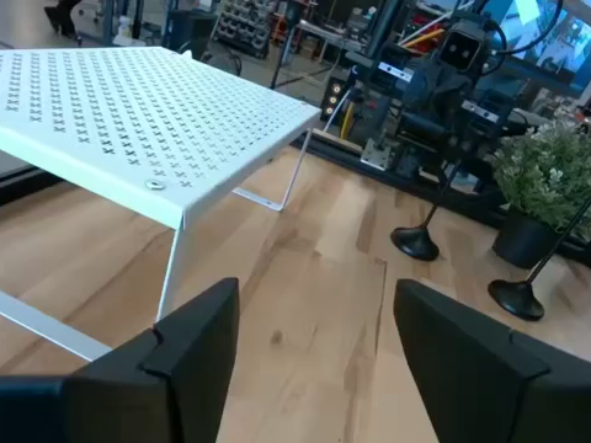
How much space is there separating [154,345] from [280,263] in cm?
37.2

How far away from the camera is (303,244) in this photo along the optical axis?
1.581 feet

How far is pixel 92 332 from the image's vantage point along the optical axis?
299 millimetres

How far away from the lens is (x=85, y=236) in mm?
383

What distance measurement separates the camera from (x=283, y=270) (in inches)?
17.02

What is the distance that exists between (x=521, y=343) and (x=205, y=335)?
56mm

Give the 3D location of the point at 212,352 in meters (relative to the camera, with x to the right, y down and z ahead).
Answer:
(-0.016, 0.026, 0.078)

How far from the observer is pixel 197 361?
2.73 inches

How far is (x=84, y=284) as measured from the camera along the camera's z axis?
1.098ft

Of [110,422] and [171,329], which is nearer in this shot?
[110,422]

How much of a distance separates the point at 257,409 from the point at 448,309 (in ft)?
0.785

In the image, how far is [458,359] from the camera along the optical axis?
0.076 meters

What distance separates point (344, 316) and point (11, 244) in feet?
1.038

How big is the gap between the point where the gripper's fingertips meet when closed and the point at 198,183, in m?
0.133

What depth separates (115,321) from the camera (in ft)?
1.032

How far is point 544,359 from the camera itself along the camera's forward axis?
64 mm

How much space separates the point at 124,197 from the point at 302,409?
204 millimetres

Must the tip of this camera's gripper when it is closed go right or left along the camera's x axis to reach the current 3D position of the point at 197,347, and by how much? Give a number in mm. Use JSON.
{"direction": "left", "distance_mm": 24}

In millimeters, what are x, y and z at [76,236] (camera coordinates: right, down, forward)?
(-212, 15, 379)

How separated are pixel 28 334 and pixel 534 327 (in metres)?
0.578

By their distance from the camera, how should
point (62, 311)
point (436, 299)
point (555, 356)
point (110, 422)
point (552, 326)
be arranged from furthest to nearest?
1. point (552, 326)
2. point (62, 311)
3. point (436, 299)
4. point (555, 356)
5. point (110, 422)

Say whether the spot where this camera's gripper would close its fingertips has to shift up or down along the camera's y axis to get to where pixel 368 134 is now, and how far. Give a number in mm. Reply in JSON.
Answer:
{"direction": "up", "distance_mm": 196}

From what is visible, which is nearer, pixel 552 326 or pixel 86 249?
pixel 86 249

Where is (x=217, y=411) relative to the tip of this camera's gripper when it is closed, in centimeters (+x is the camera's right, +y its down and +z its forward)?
(-2.3, 2.0, -2.7)

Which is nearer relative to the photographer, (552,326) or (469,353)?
(469,353)

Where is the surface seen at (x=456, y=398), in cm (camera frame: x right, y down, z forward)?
(3.1, 3.4, 7.8)

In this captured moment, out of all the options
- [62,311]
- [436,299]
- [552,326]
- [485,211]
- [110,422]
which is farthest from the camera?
[485,211]
